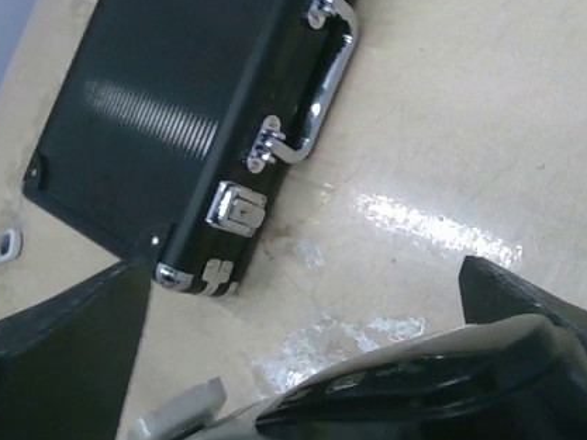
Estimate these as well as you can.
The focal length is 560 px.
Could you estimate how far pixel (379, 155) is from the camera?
Around 328 millimetres.
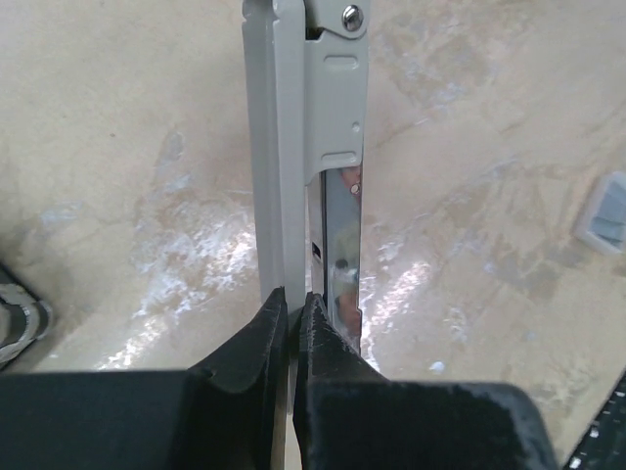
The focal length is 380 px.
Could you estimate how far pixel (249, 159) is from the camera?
Around 247 millimetres.
